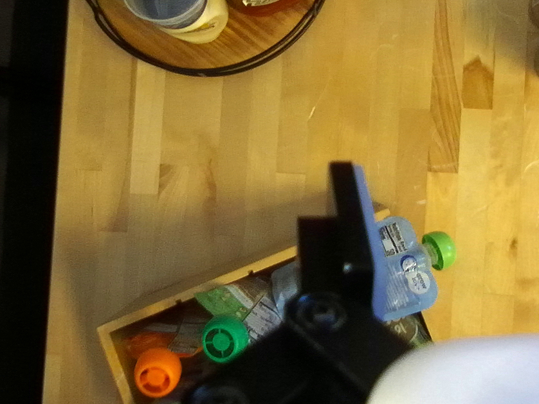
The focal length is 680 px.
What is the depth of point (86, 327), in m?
0.66
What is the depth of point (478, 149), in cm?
62.7
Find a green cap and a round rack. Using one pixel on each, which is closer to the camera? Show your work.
Green cap: at (225, 334), depth ≈ 49.0 cm
Round rack: at (255, 38), depth ≈ 62.4 cm
Compare the depths: 49.0 < 62.4
Closer: green cap
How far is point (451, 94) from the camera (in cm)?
63.0
